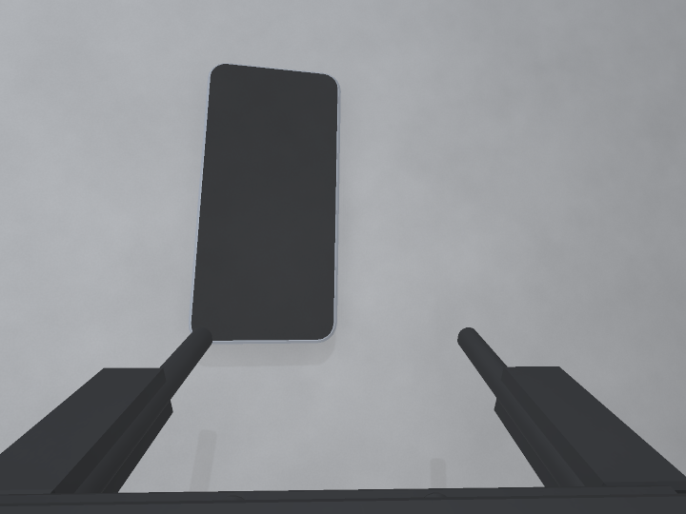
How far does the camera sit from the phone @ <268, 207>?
5.6 in.

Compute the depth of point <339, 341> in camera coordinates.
5.8 in.

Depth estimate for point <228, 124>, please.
5.7 in.

